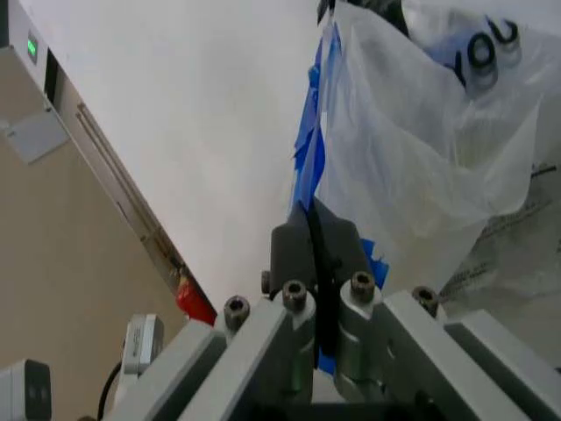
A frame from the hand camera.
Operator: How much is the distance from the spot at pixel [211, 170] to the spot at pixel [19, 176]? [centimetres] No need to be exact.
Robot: I'd say 162 centimetres.
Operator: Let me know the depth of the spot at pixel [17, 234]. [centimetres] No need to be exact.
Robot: Close to 156 centimetres.
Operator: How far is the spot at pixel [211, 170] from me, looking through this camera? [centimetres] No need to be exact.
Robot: Looks like 68 centimetres.
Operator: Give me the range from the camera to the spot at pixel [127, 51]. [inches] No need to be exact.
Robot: That's 26 inches.
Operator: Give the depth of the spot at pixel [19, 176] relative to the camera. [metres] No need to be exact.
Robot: The depth is 1.61 metres.
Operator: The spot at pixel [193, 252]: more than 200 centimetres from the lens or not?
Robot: no
